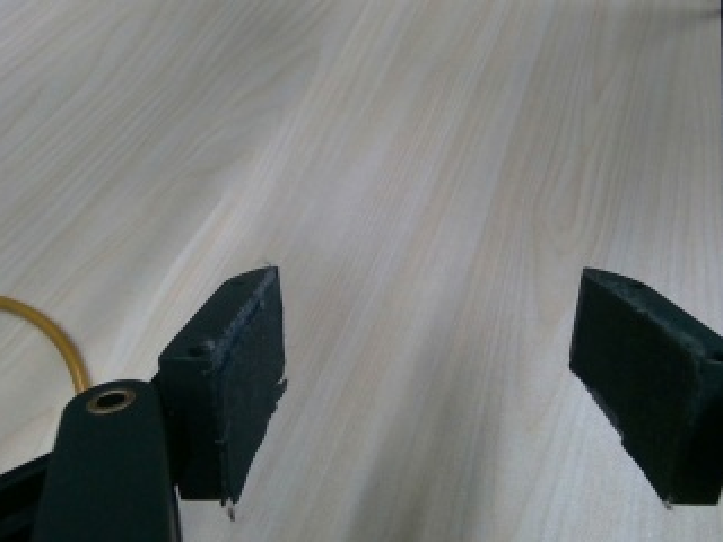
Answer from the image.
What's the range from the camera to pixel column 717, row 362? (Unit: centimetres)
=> Close to 6.5 cm.
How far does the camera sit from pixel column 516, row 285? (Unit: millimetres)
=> 208 mm or so.
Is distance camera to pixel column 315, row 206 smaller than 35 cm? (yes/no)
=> Yes
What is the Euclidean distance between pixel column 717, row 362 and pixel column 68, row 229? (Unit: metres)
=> Roughly 0.255 m.
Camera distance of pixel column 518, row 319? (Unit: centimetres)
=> 20.0 cm.
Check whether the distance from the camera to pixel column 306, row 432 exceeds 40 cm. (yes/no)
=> No
